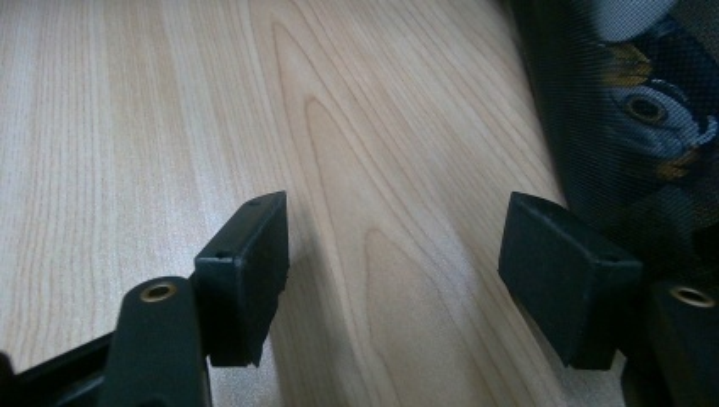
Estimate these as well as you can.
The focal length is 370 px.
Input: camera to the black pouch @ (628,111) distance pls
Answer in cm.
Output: 10.9cm
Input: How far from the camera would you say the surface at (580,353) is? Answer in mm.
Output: 70mm
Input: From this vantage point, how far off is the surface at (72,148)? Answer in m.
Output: 0.131m
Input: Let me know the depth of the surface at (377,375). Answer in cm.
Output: 9.4cm
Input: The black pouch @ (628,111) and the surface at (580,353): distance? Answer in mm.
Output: 78mm
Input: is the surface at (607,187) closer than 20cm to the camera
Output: yes
